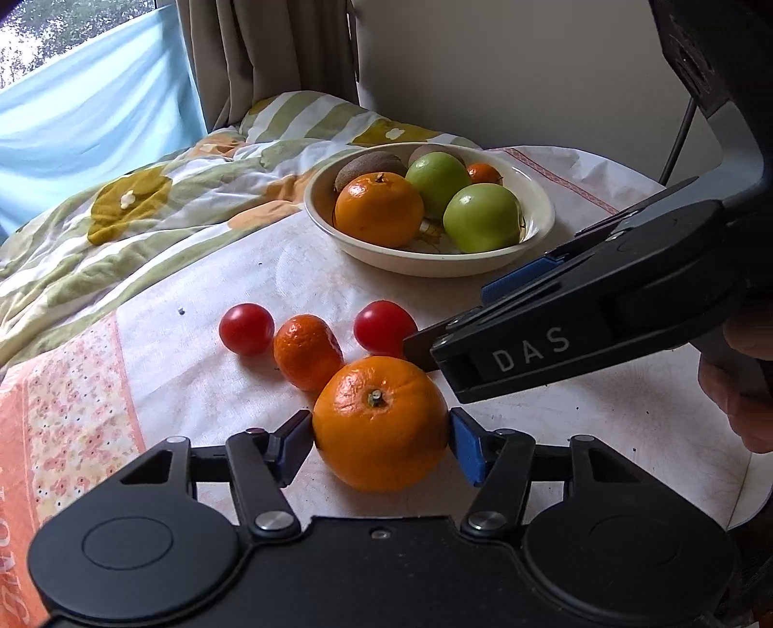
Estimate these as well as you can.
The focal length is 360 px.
4 in of clearance, enough for the large orange at <379, 421>? Answer in JSON.
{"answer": true}

which of the bowl and the large orange at <379, 421> does the camera see from farther away
Answer in JSON.
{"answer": "bowl"}

